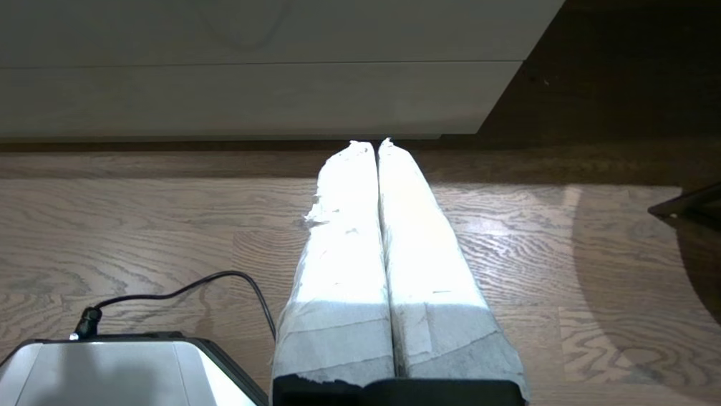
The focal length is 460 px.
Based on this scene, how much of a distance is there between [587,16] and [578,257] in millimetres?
524

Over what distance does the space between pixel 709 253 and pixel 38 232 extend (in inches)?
50.16

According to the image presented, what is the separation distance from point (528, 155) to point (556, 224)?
0.142m

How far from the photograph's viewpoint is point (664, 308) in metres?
0.854

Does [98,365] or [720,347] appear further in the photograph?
[720,347]

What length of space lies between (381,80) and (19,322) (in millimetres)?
800

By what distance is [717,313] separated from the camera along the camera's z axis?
853 millimetres

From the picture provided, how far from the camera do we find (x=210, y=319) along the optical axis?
0.838 m

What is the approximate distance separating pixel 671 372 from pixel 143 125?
3.309 feet

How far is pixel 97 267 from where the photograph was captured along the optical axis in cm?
85.8

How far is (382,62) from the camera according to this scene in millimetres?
590

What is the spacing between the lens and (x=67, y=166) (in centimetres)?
90.6

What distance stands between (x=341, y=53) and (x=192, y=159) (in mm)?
478

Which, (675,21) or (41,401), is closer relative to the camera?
(41,401)

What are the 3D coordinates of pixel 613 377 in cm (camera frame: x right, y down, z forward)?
(43.5, 30.0, 82.5)

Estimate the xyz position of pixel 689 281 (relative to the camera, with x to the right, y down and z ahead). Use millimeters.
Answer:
(592, 141, 865)

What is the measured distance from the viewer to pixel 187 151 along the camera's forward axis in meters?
0.916

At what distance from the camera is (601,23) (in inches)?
39.21

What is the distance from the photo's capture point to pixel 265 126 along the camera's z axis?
789 millimetres

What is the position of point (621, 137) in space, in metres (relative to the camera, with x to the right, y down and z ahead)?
(0.514, -0.131, 0.931)

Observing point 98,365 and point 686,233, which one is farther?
point 686,233
